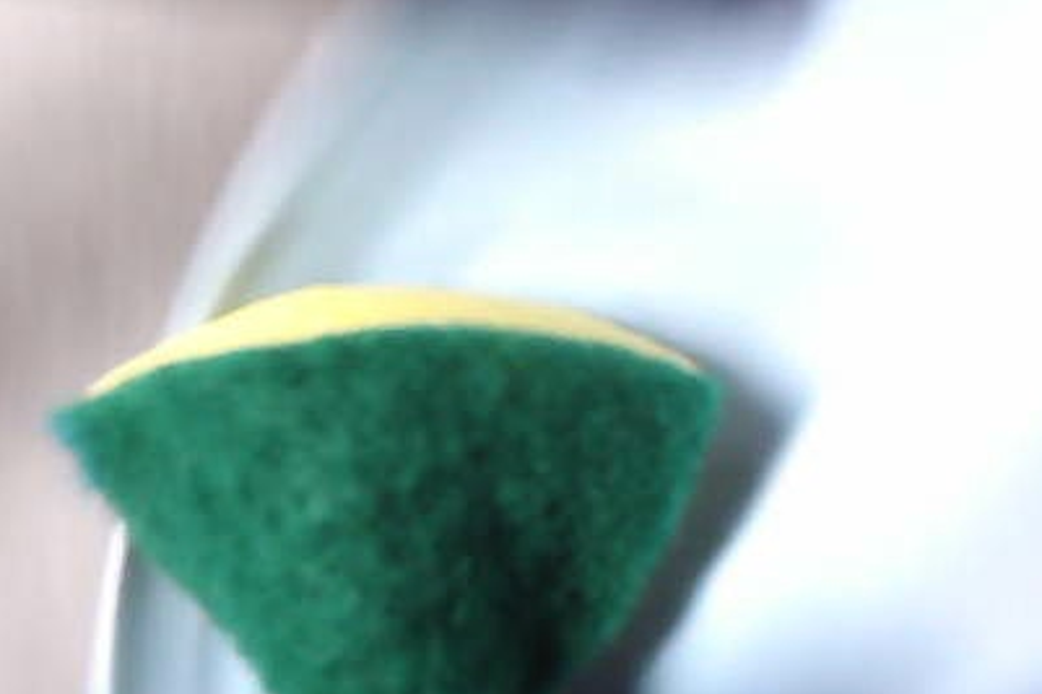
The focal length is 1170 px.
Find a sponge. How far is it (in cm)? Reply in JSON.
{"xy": [414, 492], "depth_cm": 9.1}
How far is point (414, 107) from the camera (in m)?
0.146
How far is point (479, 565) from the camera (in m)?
0.094
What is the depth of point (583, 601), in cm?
10.1
